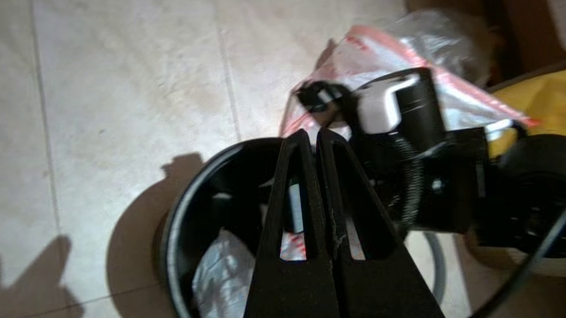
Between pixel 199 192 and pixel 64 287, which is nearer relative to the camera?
pixel 199 192

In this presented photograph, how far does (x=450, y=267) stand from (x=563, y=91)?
416 millimetres

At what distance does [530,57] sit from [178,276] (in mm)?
1066

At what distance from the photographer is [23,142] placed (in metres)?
0.571

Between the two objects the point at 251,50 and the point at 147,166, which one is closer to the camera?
the point at 147,166

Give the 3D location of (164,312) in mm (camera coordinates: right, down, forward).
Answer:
(-187, 242, 613)

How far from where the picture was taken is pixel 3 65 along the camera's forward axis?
581 millimetres

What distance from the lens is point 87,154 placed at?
608mm

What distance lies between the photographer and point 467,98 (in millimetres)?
665

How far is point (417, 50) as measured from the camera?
0.800 m

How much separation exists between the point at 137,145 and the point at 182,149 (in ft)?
0.240

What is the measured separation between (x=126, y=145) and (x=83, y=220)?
133mm

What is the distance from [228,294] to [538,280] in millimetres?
890

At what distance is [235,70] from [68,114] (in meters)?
0.303

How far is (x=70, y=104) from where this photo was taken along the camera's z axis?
2.006ft

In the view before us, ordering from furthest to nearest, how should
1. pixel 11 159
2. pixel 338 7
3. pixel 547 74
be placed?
pixel 338 7, pixel 547 74, pixel 11 159

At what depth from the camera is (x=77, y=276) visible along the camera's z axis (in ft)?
1.874

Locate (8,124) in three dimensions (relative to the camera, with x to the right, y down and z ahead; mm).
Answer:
(-404, -51, 568)

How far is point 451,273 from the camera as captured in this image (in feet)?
2.814

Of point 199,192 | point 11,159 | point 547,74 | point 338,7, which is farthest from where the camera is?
point 338,7

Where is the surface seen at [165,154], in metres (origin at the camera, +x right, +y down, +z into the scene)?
(-0.200, -0.007, 0.662)

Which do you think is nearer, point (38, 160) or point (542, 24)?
point (38, 160)

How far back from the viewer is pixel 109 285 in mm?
587
